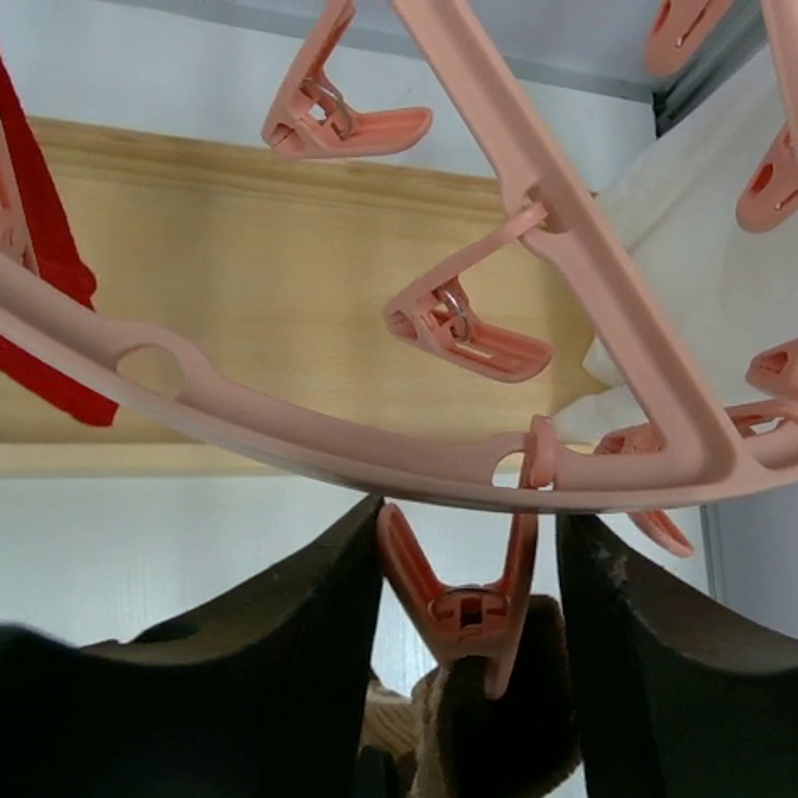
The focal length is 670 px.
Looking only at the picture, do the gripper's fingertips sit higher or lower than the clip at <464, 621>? In the picture, the gripper's fingertips appear higher than the clip at <464, 621>.
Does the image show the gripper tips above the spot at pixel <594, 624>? Yes.
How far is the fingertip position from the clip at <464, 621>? 3.0 centimeters away.
